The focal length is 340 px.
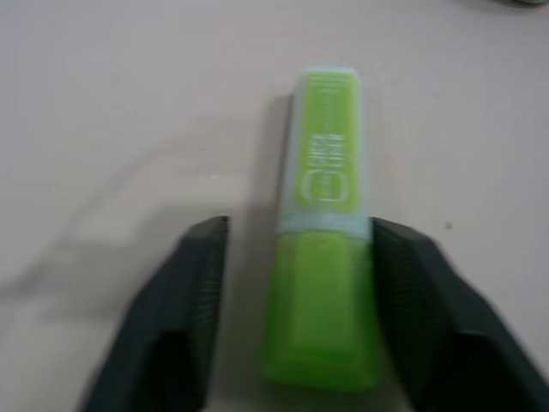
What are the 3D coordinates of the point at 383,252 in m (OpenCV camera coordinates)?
(0.028, 0.012, 0.087)

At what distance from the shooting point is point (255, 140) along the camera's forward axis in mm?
130

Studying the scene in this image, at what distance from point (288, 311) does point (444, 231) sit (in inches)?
2.40

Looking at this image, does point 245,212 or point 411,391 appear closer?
point 411,391

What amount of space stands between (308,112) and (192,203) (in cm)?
5.0

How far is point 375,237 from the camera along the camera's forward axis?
0.092 meters

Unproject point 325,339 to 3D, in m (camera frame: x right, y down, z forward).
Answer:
(0.011, 0.029, 0.074)

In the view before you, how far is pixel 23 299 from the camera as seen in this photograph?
3.79 inches

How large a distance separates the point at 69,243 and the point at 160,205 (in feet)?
0.100

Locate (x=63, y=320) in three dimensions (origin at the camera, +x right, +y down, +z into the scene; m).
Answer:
(-0.058, 0.031, 0.093)

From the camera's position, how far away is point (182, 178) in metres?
0.121

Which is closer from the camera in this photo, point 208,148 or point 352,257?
point 352,257

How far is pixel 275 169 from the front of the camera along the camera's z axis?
12.3cm

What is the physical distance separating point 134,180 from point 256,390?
0.080m

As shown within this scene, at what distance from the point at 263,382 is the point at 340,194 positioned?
0.171 feet

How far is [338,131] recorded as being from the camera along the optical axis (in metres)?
0.109

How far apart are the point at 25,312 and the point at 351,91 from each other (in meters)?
0.123

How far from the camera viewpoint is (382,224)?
0.092m

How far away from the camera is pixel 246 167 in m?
0.123

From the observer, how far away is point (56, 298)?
9.7 cm

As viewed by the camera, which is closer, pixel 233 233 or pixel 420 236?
pixel 420 236
